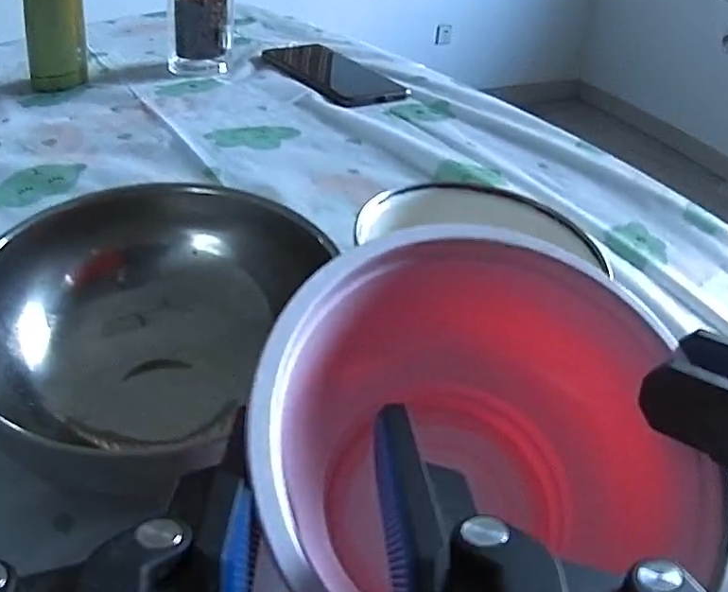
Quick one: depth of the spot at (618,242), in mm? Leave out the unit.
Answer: 334
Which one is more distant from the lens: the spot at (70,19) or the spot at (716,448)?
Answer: spot at (70,19)
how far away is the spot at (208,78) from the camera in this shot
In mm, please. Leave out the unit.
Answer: 494
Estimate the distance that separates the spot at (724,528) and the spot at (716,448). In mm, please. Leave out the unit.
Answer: 22
